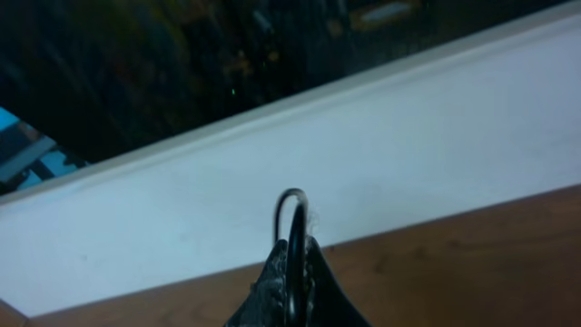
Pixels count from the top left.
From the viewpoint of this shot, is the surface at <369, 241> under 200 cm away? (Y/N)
Y

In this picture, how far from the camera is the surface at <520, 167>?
61.4 cm

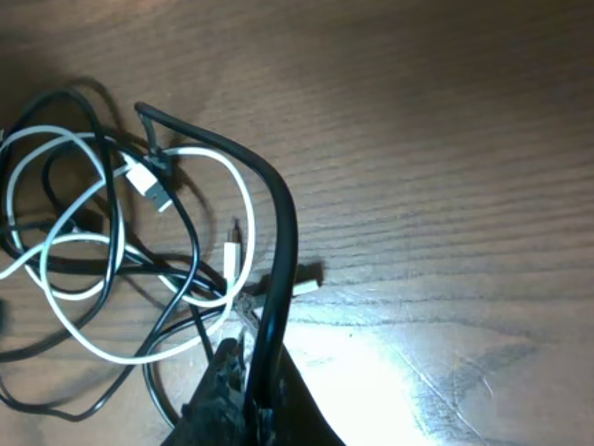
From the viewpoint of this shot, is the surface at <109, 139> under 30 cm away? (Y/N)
Y

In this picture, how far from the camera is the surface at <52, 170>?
22.9 cm

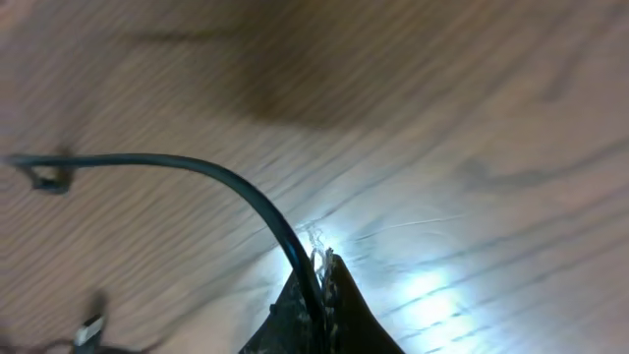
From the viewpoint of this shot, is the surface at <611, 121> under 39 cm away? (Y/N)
Y

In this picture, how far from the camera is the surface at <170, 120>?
16.4 cm

